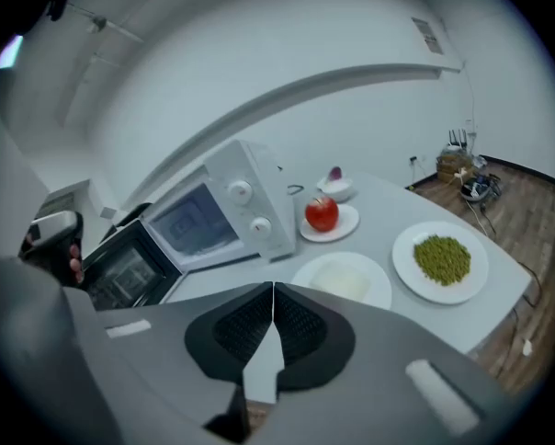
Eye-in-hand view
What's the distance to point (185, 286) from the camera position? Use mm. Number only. 381
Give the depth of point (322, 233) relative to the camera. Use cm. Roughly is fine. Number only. 32
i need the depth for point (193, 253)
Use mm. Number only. 443
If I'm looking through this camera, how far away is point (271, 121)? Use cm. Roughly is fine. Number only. 110
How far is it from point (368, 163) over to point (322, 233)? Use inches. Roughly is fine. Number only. 56
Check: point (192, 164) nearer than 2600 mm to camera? yep
